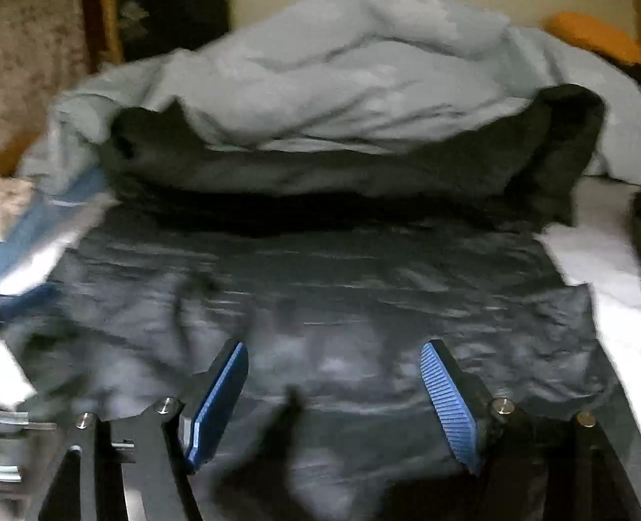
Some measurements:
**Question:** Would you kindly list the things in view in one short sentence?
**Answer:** There is a dark crumpled garment-like item, a light grey cover, a white sheet, some blue fabric, an orange object at the back and black gripper jaws with blue pads.

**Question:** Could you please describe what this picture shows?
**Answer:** A pair of black gripper jaws with blue ridged pads is held over a dark, crumpled piece of fabric that looks like a garment, with a light grey cover bunched up behind it.

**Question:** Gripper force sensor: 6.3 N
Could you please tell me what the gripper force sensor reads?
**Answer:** It reads 6.3 N.

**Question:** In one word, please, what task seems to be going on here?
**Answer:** Folding

**Question:** What's the camera's distance to the jacket seen at [336, 286] in inches? Number only.
**Answer:** 8.6

